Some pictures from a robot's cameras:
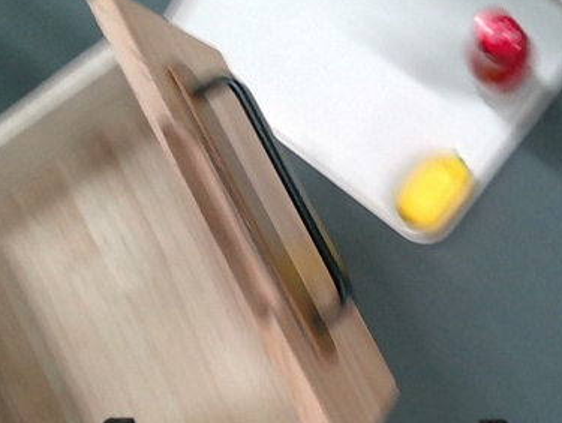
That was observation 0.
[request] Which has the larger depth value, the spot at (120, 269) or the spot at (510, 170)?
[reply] I'd go with the spot at (510, 170).
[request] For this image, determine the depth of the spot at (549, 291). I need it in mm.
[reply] It's about 542 mm away.
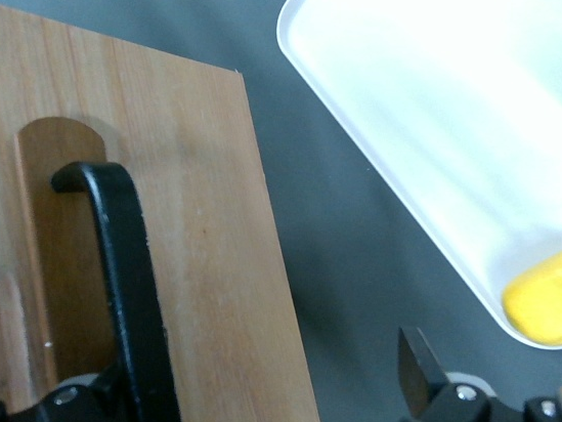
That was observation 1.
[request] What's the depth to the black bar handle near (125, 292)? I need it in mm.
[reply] That's 115 mm.
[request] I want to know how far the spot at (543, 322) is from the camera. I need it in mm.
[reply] It's 248 mm away.
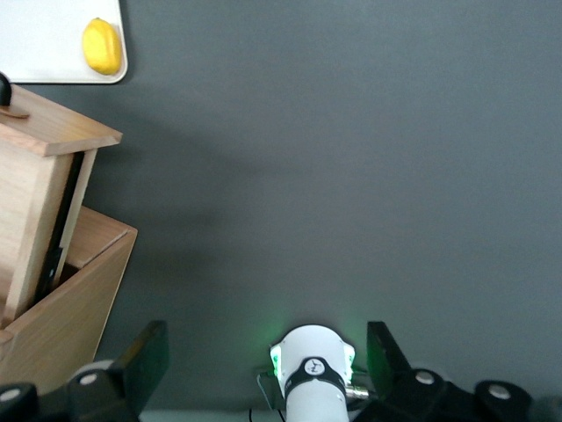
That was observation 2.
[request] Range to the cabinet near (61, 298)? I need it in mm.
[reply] Close to 454 mm.
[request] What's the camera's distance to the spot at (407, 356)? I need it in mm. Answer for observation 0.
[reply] 596 mm.
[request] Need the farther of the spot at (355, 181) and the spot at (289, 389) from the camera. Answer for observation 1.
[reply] The spot at (355, 181) is deeper.
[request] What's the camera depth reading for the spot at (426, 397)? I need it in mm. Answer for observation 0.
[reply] Approximately 591 mm.
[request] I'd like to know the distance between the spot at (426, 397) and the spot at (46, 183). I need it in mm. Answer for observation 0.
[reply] Estimated: 417 mm.
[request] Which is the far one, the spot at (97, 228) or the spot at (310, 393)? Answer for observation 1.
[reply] The farther one is the spot at (310, 393).
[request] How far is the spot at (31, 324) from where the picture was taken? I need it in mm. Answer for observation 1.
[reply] The depth is 135 mm.
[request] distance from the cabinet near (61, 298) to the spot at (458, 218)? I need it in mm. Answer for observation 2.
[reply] It comes to 691 mm.
